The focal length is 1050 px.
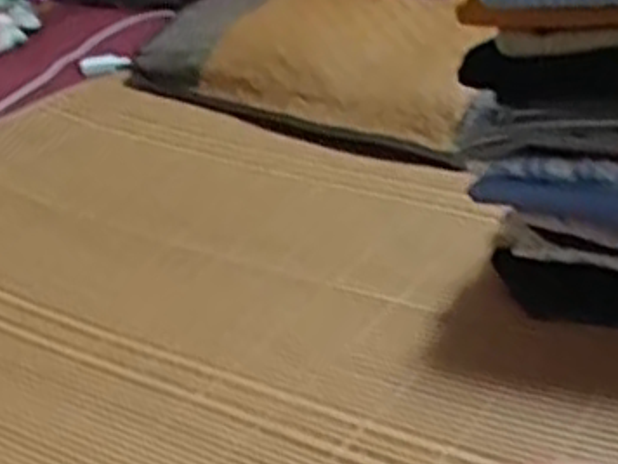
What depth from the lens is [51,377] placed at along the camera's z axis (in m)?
0.876

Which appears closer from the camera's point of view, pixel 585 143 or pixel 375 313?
pixel 585 143

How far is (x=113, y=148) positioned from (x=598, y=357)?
0.702m

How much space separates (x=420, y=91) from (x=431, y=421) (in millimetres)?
540

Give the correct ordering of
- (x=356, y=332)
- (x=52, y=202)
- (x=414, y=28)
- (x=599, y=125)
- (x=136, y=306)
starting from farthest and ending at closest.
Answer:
(x=414, y=28) → (x=52, y=202) → (x=136, y=306) → (x=356, y=332) → (x=599, y=125)

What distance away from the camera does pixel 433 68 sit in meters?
1.210

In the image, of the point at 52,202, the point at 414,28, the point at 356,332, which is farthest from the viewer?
the point at 414,28

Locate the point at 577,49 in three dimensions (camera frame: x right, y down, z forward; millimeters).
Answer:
(199, -135, 766)

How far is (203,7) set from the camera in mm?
1552

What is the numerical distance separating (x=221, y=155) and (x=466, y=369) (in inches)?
20.27

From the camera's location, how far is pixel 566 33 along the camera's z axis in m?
0.762

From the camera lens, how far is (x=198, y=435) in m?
0.777

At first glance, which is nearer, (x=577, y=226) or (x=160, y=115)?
(x=577, y=226)

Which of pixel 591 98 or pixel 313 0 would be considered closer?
pixel 591 98

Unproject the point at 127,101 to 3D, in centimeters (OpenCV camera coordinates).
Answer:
(-23.7, -17.1, 138.7)

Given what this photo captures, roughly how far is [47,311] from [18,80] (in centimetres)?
67.7

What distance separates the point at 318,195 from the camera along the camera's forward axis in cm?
109.8

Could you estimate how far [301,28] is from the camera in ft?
4.443

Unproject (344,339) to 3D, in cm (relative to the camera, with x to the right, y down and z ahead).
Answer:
(2.9, 8.6, 85.8)

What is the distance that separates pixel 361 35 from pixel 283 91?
12.5 cm

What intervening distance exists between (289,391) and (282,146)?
1.503ft

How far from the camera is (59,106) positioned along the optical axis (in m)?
1.408

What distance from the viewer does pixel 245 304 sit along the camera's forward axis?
944 millimetres
